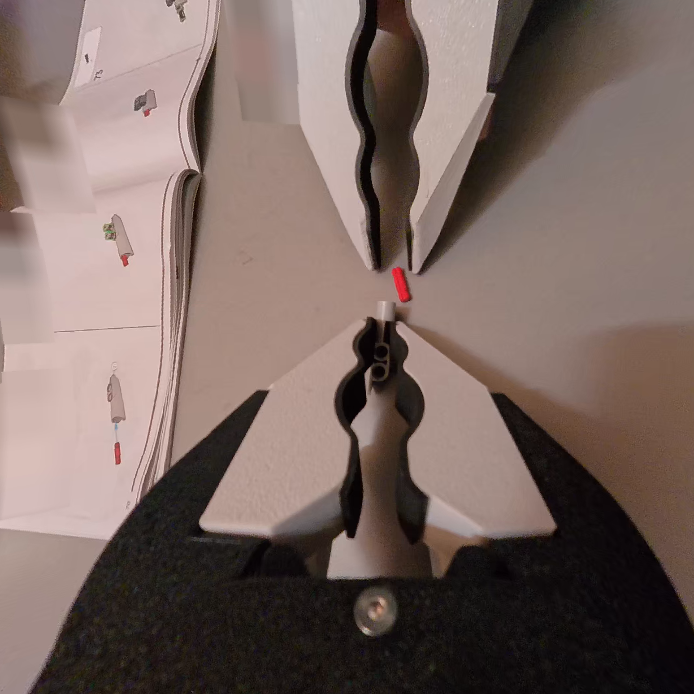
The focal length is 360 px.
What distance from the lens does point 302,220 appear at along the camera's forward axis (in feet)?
0.614

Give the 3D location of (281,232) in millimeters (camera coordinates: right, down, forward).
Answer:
(-32, -57, 190)

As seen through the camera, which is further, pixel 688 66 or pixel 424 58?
pixel 688 66

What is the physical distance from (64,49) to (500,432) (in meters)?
0.421

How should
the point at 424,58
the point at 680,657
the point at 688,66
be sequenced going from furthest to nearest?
the point at 688,66 → the point at 424,58 → the point at 680,657

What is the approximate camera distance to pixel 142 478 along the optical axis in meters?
0.177

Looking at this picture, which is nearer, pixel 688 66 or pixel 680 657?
pixel 680 657

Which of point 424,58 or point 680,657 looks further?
point 424,58

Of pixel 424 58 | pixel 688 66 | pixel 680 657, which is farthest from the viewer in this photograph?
pixel 688 66

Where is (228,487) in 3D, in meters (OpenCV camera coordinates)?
(-0.023, 0.028, 0.072)

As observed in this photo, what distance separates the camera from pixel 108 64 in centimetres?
28.2

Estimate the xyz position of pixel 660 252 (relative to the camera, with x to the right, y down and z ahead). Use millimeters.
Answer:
(114, -34, 122)

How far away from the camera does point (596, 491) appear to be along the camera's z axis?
65 millimetres

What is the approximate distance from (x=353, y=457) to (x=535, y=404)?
0.278 feet

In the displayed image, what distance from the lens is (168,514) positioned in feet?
0.224

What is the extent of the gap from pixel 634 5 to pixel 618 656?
0.228m

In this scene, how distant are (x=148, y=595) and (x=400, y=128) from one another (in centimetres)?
19.6

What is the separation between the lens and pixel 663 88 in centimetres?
13.5

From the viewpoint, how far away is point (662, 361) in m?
0.114

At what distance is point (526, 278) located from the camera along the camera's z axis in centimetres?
13.9

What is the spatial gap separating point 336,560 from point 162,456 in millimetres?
99

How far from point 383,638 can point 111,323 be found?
0.216 m

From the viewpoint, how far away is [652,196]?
128 millimetres
